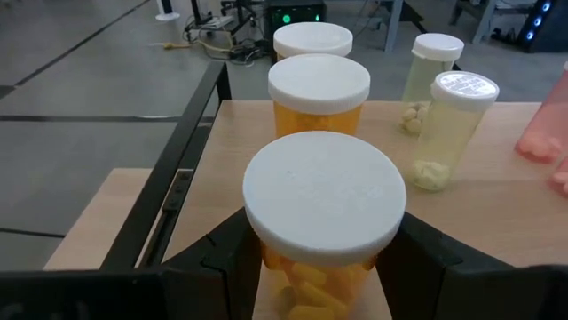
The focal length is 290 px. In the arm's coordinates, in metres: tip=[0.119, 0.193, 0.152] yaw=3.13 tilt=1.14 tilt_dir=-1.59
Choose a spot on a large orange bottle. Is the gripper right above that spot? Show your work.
Large orange bottle: pixel (321, 226)
Where the gripper would land: (313, 213)
Error right in the image: about -0.002 m
Error up in the image: about -0.025 m
Image right, in the arm's axes = (cos(yaw), sin(yaw)) = (cos(3.13), sin(3.13)) = (-1.000, 0.012)
Image up, in the arm's axes = (-sin(yaw), cos(yaw)) = (-0.012, -1.000)
Move = error right * image right + error up * image up = -0.002 * (-1.000, 0.012) + (-0.025) * (-0.012, -1.000) = (0.002, 0.025) m
Target = tip + move = (0.119, 0.193) + (0.002, 0.025) = (0.121, 0.218) m
Length of the move = sqrt(0.002^2 + 0.025^2) = 0.025 m
Lined up (within 0.02 m)? 0.025 >= 0.02, so no
